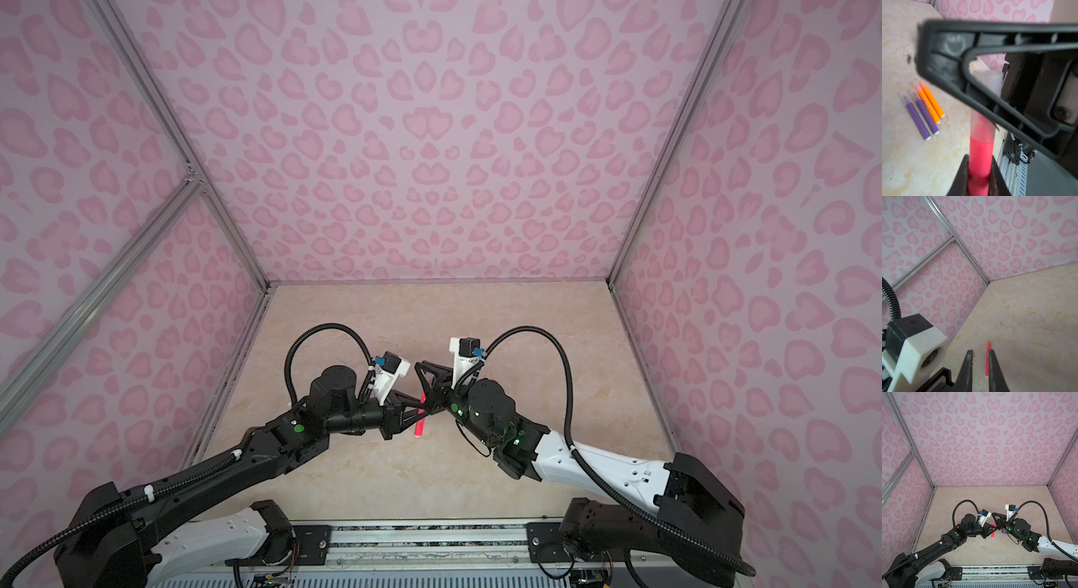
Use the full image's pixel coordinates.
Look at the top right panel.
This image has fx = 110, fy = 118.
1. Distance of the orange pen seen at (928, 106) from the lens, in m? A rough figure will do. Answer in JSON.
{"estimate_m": 0.29}
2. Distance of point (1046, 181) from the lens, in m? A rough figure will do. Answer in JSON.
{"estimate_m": 0.44}
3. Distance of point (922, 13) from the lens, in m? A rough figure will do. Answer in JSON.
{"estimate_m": 0.52}
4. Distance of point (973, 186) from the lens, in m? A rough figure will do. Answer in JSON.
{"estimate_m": 0.06}
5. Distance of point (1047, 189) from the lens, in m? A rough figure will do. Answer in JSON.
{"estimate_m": 0.42}
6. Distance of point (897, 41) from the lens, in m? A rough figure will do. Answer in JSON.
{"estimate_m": 0.36}
